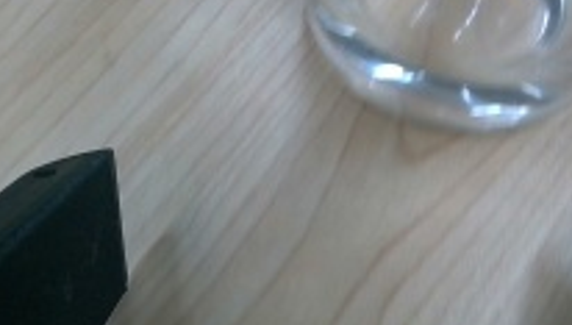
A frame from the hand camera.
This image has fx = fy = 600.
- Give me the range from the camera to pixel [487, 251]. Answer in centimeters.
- 10.7 centimetres
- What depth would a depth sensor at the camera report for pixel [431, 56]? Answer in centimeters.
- 12.2 centimetres
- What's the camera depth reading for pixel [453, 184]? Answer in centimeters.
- 11.3 centimetres
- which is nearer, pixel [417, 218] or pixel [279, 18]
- pixel [417, 218]
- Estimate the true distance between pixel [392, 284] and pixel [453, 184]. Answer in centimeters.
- 2.3 centimetres
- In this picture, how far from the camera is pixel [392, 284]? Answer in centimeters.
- 10.4 centimetres
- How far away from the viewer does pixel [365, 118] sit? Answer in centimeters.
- 11.9 centimetres
